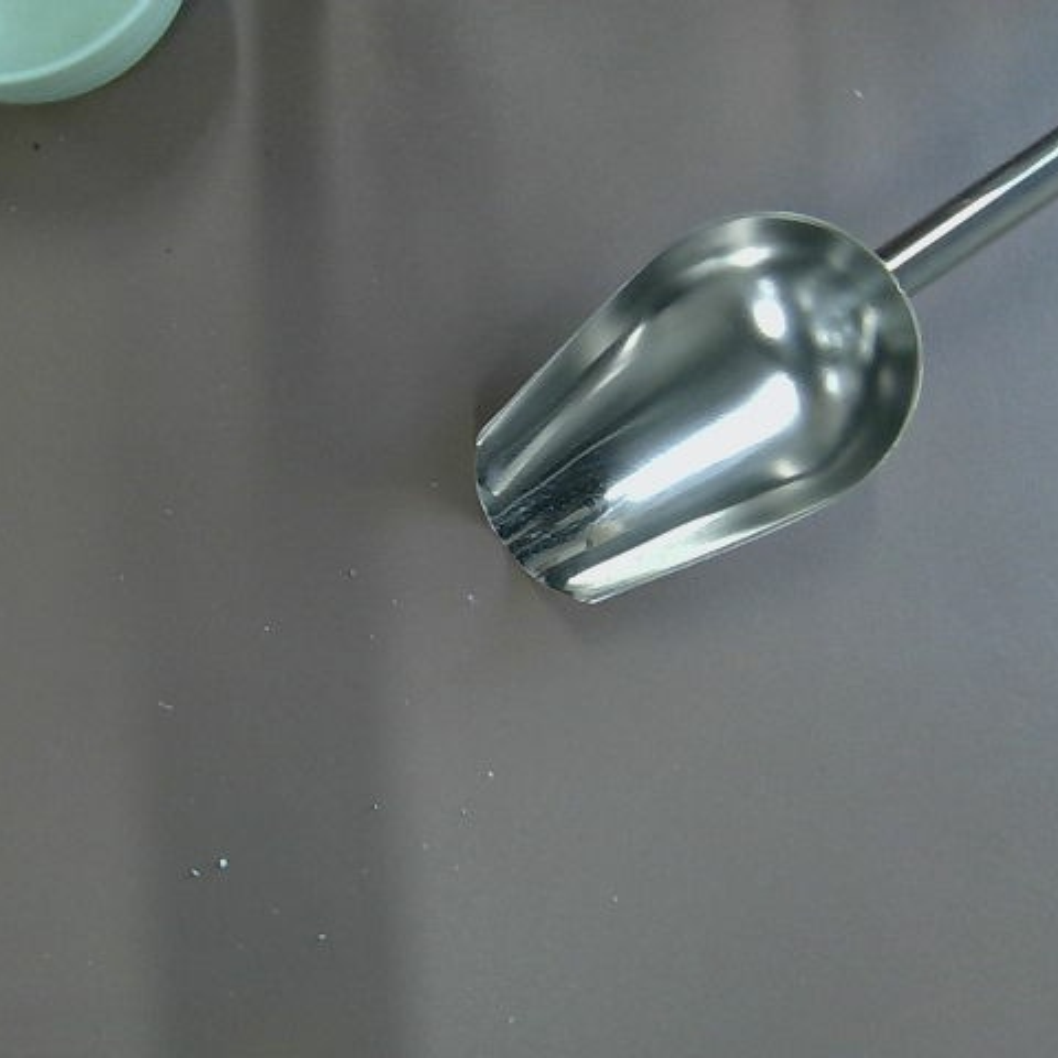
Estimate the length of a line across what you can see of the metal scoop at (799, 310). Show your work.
Actual size ≈ 9.0 cm
Edge pixels: (754, 213), (872, 468)
Apparent size = √((872 − 754)² + (468 − 213)²) = 281 px
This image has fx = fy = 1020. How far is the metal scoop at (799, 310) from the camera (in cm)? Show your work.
Distance = focal length × actual size ÷ apparent size = 1020 × 9.0 ÷ 281 = 32.7 cm
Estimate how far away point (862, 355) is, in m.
0.325
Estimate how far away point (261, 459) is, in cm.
37.3
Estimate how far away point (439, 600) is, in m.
0.366
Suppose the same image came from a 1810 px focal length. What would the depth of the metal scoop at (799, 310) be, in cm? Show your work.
Distance = focal length × actual size ÷ apparent size = 1810 × 9.0 ÷ 281 = 58.0 cm
